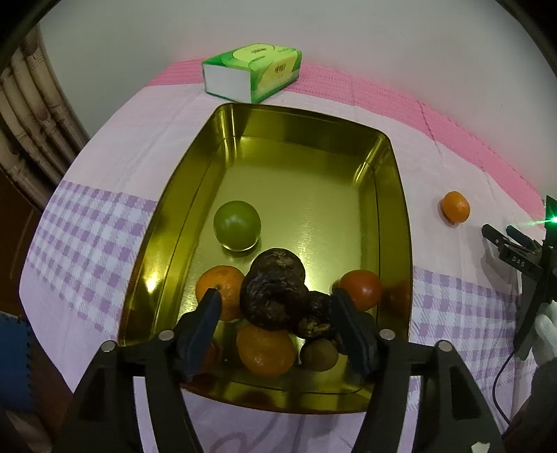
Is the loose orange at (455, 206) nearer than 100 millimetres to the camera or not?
no

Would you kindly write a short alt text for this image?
Robot gripper over a gold container of round produce on a patterned tablecloth.

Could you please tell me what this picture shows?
It shows a shiny gold rectangular container holding round, fruit-like items on a cloth-covered table, with black gripper fingers reaching in from the bottom edge.

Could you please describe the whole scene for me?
A glossy gold container sits on a tablecloth with pink and purple checked areas, and it holds green, orange and very dark round items. A small green and white box stands behind it, and a single orange round item lies on the cloth to the right. Black gripper parts are visible at the bottom, with another dark mechanical device at the right edge.

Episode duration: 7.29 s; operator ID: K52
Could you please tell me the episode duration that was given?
The episode duration is 7.29 s.

